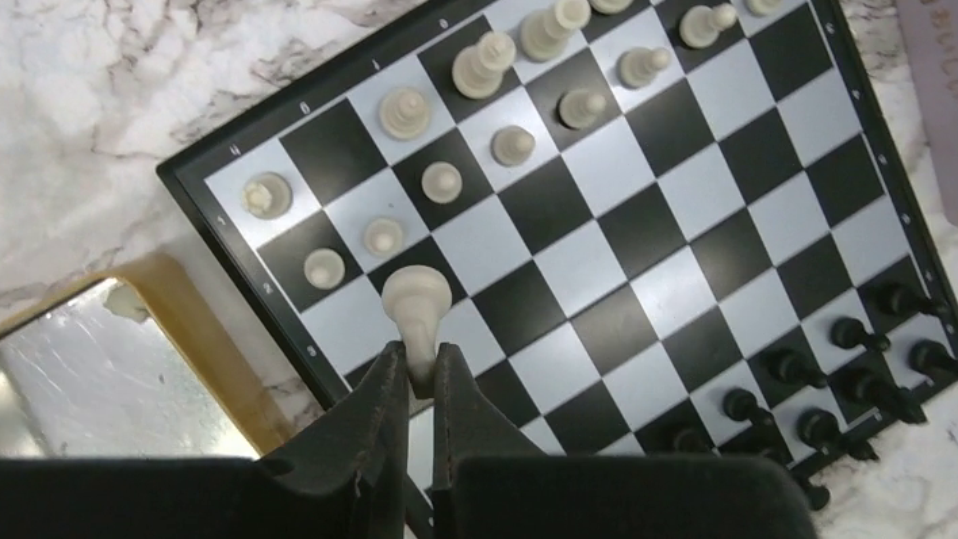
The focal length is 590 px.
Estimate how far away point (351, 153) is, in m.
0.233
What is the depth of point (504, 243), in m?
0.248
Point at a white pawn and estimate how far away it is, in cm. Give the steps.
Position in the image: (708, 19)
Edges: (684, 41), (727, 4)
Size in the image = √((727 − 684)² + (41 − 4)²) = 57 px
Physical size ≈ 2.2 cm
Depth = focal length × physical size ÷ size in the image = 590 × 2.2 ÷ 57 = 22.8 cm
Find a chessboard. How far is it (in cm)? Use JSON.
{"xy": [652, 202], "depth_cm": 25.4}
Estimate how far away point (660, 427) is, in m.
0.274
